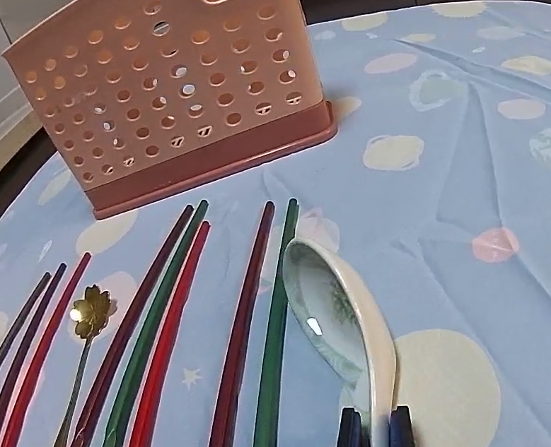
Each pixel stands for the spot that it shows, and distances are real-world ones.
- point x=521, y=85–point x=129, y=203 distance: 0.28 metres.
- point x=129, y=203 distance to camera: 0.30 metres.
- camera range gap point x=249, y=236 over point x=485, y=370: 0.10 metres.
- viewer distance to point x=383, y=272: 0.17 metres.
- viewer distance to point x=521, y=85: 0.26 metres.
